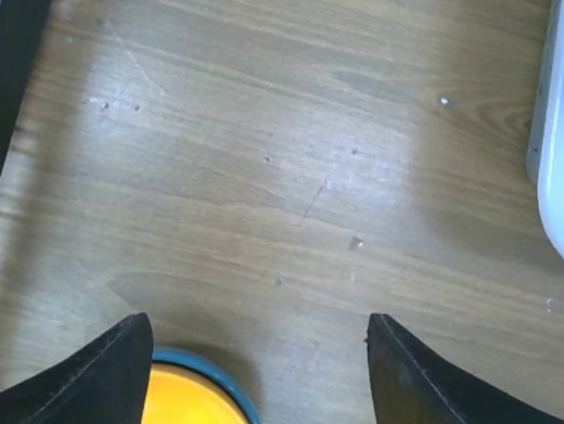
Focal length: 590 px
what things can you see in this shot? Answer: there's a wooden surface, two dark gripper fingers, a round yellow-orange thing with a blue rim, a pale object on the right and a black edge at the top left.
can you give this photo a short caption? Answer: a gripper's view of a scuffed wooden surface with a few objects at the edges.
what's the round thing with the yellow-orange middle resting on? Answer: it's resting on a wooden surface.
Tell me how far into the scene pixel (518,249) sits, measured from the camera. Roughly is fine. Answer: Maybe 13in.
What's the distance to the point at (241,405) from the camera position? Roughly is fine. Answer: Looks like 11in.
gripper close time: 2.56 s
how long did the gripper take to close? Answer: it took 2.56 s to close.
